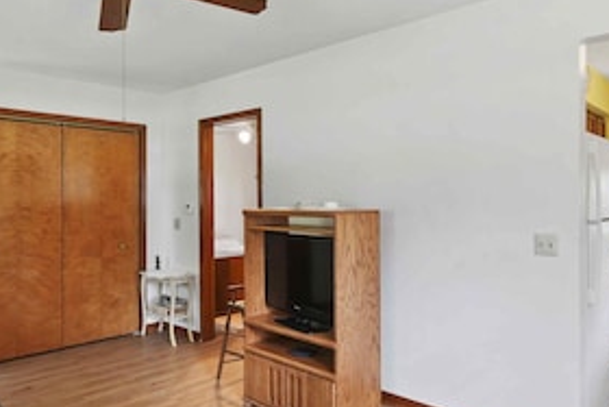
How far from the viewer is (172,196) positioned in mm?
5111

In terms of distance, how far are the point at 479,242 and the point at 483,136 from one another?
0.59 meters

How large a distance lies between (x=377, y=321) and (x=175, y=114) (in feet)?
9.89

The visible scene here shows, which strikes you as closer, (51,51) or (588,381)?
(588,381)

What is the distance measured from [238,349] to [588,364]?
2681 millimetres

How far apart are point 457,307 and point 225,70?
263 centimetres

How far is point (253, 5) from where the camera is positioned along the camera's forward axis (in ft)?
7.29

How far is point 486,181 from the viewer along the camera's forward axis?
2902 millimetres

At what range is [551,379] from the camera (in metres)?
2.67

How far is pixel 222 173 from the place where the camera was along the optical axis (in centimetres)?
634

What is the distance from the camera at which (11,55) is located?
147 inches

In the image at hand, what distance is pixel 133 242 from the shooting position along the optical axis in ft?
16.4

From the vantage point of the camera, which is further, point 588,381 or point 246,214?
point 246,214

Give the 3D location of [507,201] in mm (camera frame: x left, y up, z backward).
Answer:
(-1086, 13, -2823)

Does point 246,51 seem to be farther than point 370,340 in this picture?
Yes

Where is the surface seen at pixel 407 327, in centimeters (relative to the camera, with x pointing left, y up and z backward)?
(-64, -77, -326)

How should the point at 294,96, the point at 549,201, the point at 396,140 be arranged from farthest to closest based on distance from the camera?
the point at 294,96
the point at 396,140
the point at 549,201

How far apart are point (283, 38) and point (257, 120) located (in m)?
0.98

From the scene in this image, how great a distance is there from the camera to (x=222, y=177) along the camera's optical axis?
634cm

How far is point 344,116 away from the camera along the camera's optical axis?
3583 millimetres

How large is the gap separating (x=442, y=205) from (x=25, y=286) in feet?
11.2

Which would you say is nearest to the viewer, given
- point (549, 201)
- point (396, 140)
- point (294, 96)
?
point (549, 201)

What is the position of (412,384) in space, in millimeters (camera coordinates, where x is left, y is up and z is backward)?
(-658, -1111, -3238)
